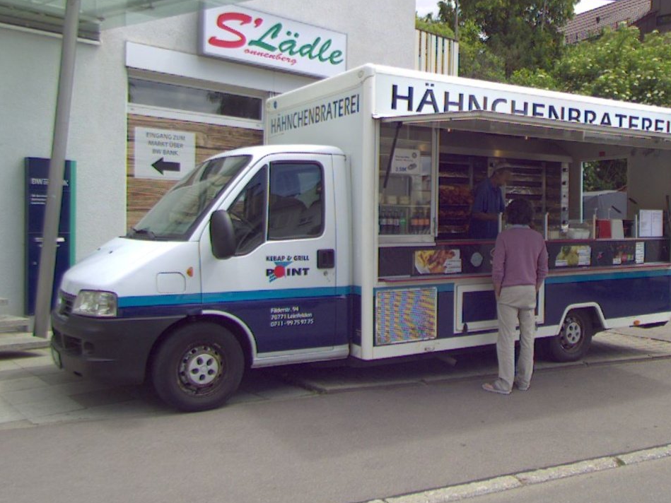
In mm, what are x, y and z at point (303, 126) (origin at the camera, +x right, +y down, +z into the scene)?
(-289, -1148, 6750)

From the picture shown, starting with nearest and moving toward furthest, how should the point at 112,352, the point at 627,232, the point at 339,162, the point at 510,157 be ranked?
the point at 112,352, the point at 339,162, the point at 627,232, the point at 510,157

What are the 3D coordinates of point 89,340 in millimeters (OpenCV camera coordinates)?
(-1701, 606, 5203)

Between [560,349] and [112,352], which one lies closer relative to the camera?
[112,352]

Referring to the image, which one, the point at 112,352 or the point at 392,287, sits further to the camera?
the point at 392,287

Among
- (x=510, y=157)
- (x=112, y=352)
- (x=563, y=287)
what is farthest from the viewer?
(x=510, y=157)

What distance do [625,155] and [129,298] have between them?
20.1 ft

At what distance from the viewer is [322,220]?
5847 millimetres

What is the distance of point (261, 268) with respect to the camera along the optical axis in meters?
5.63

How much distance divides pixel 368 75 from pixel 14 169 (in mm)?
4805

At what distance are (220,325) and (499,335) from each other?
2.42m

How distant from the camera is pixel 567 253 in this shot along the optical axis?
23.5ft

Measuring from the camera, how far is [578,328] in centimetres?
743

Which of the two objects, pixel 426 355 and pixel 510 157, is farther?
pixel 510 157

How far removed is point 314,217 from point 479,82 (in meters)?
2.04

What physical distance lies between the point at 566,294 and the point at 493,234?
4.94ft

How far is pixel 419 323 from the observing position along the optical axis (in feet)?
20.4

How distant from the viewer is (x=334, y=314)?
592 centimetres

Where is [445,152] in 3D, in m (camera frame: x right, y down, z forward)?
(1.41, -1.22, 8.76)

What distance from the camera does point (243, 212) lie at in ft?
22.8

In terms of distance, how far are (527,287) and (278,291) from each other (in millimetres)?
2234

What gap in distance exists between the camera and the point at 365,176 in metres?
5.83

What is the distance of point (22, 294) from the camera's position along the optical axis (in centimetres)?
861
